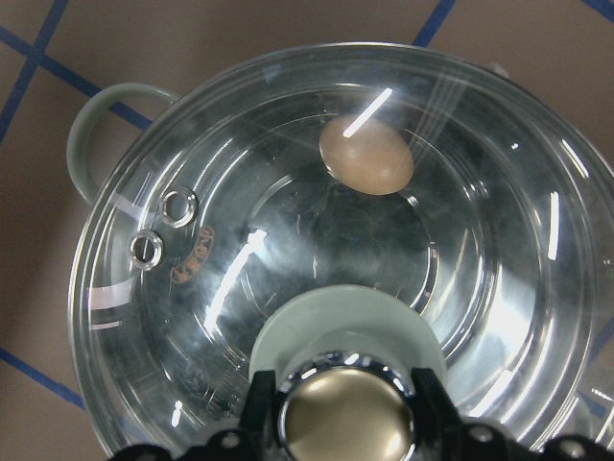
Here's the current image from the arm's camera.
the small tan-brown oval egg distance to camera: 21.6 centimeters
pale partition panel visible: No
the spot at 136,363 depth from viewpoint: 20.3 centimeters
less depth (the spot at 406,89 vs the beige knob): The beige knob
